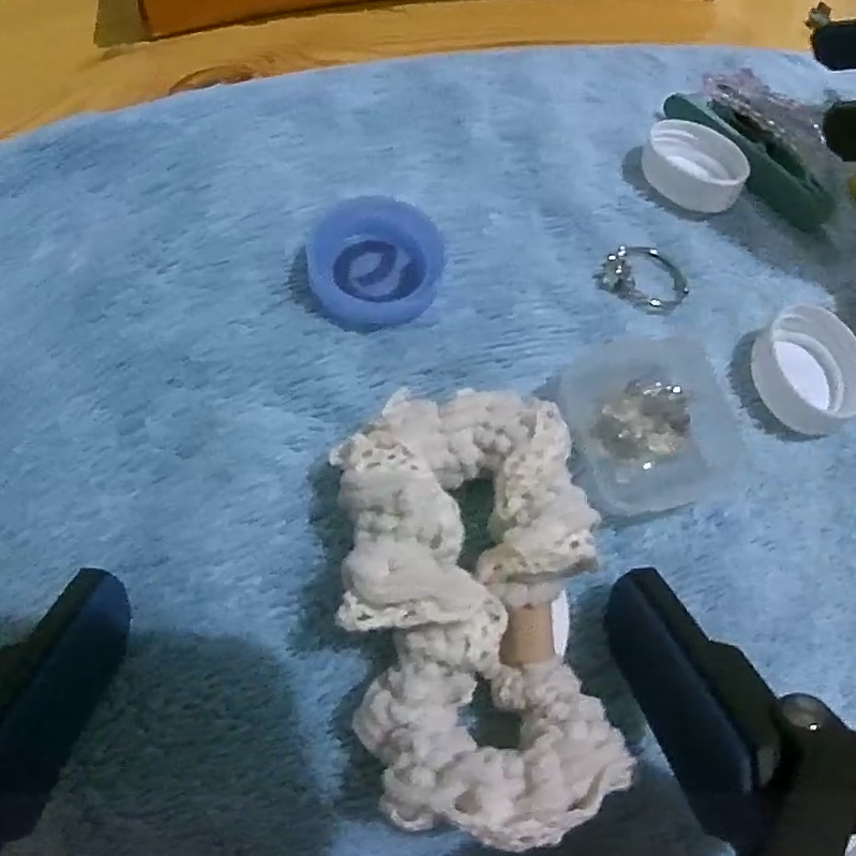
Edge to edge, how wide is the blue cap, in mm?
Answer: Best guess: 32 mm.
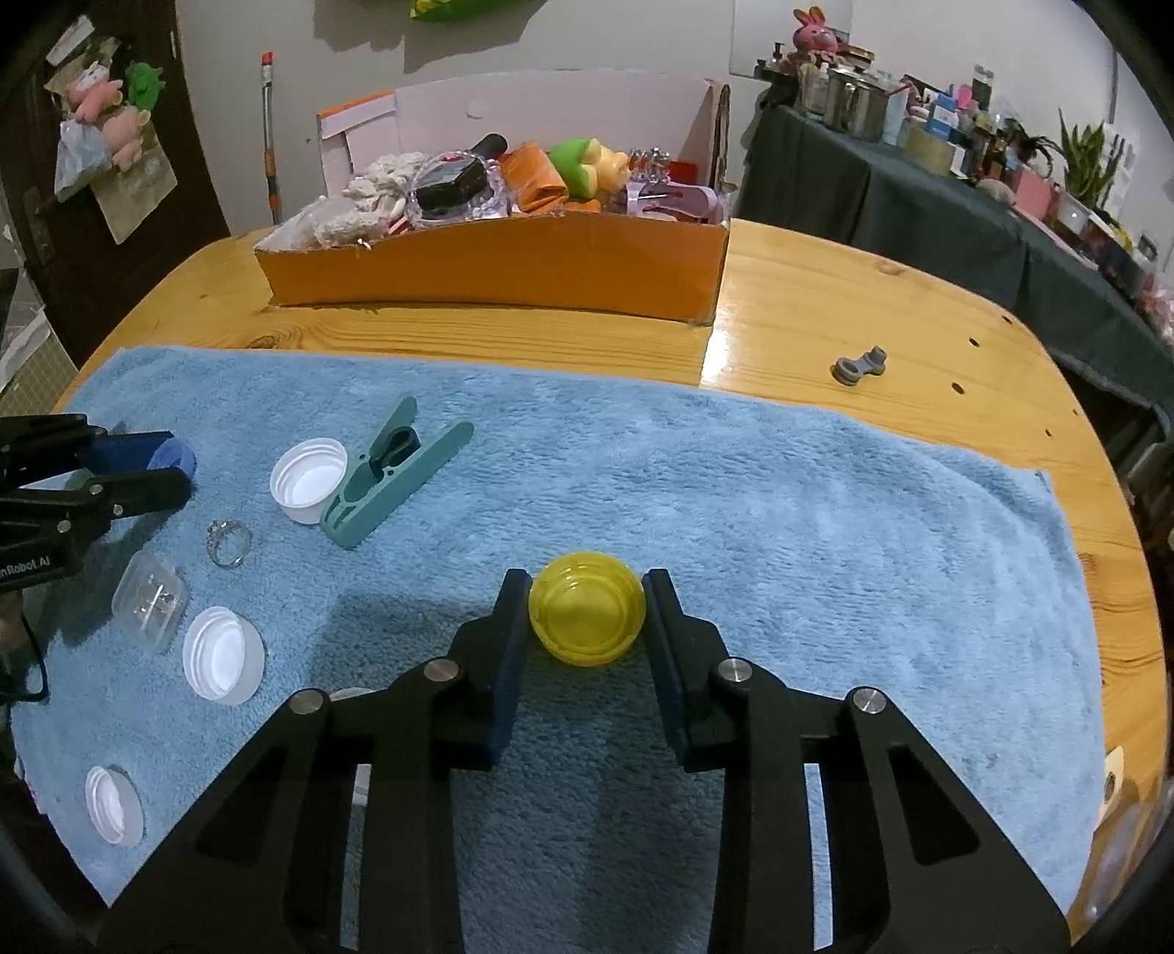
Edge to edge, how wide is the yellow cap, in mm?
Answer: Best guess: 29 mm.
